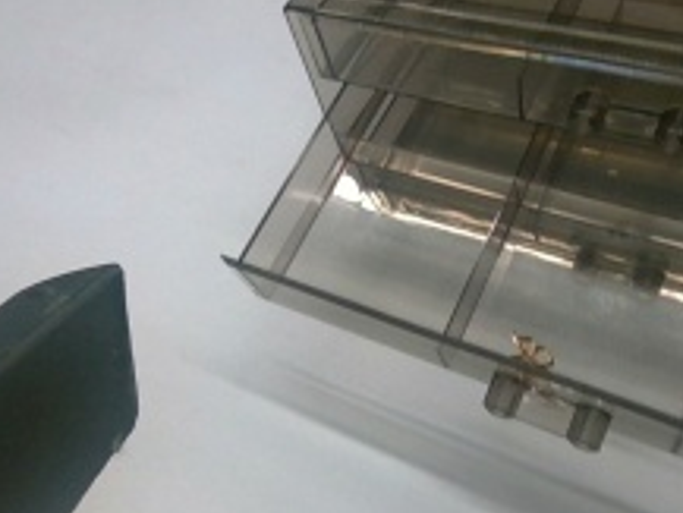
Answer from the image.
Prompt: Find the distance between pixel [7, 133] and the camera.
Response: 402 millimeters

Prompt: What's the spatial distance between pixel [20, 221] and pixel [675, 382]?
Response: 311 millimeters

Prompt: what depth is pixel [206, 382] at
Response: 278 millimeters

